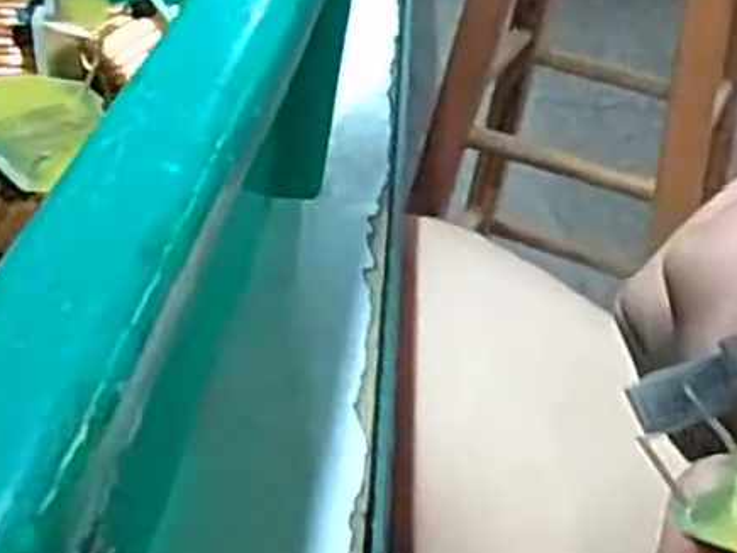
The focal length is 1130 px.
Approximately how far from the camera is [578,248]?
4.147ft

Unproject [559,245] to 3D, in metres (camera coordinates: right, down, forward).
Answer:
(0.214, -0.036, 1.260)

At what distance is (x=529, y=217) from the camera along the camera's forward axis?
125.5 centimetres

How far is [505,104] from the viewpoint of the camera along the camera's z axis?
1.066m

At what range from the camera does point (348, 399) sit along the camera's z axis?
0.191m

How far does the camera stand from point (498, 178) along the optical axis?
1.224 meters

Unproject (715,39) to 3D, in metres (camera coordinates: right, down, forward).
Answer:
(0.274, -0.187, 0.880)

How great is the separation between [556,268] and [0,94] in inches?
45.51

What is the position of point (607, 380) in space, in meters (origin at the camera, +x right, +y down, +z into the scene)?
(0.079, 0.034, 0.377)

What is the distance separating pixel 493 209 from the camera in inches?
49.03

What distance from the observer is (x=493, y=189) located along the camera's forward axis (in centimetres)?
122.9

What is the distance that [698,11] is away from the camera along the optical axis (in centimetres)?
87.0

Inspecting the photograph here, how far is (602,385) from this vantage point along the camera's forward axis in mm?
376
